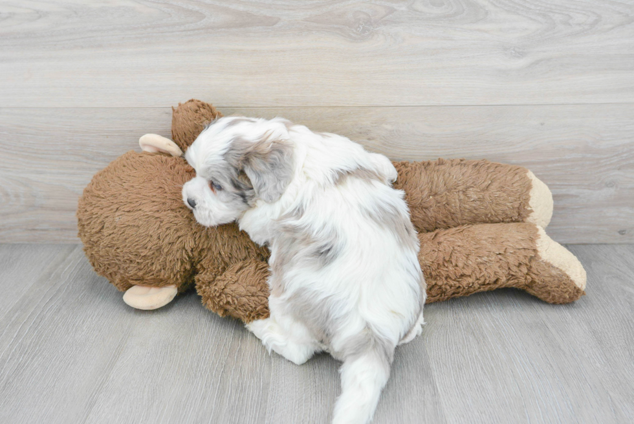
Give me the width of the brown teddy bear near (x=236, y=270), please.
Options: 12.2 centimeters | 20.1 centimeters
20.1 centimeters
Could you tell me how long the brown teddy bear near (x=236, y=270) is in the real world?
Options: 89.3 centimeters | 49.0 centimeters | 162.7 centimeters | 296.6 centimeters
49.0 centimeters
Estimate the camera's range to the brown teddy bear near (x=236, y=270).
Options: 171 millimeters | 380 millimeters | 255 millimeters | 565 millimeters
565 millimeters
